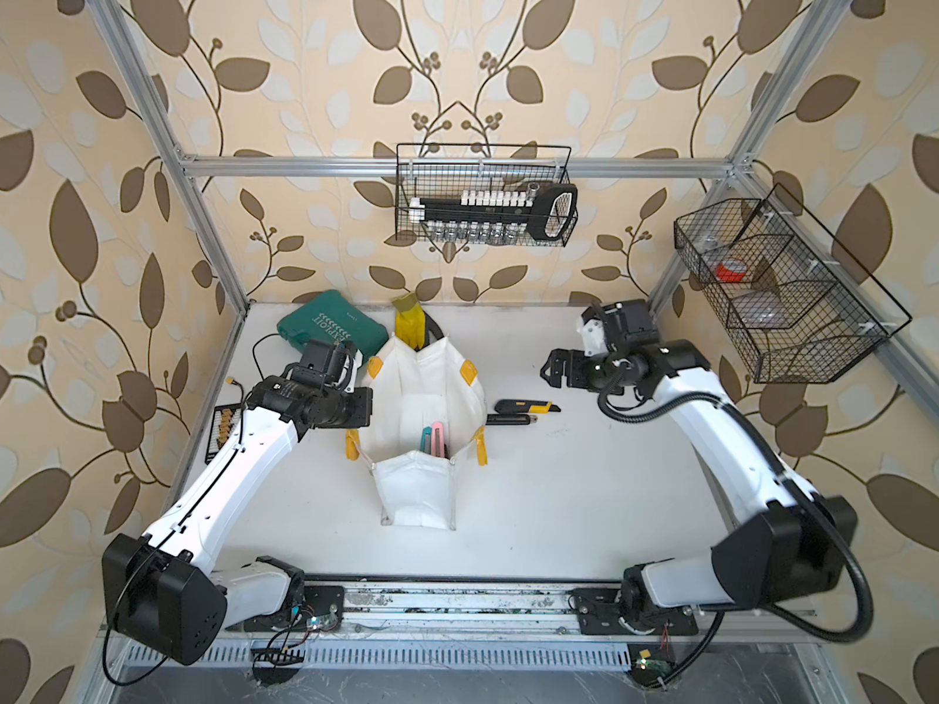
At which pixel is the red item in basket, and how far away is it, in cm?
(722, 273), 82.1 cm
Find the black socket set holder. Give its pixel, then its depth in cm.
(500, 215), 86.0 cm
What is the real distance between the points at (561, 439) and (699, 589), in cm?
44.7
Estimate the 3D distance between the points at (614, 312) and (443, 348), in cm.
33.0
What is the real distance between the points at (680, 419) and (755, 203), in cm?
57.5
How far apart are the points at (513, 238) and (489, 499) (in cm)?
54.2
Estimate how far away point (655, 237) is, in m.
1.091
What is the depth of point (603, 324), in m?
0.633
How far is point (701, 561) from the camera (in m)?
0.526
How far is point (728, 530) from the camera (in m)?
0.842
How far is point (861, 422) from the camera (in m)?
0.676
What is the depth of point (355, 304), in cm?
124.2
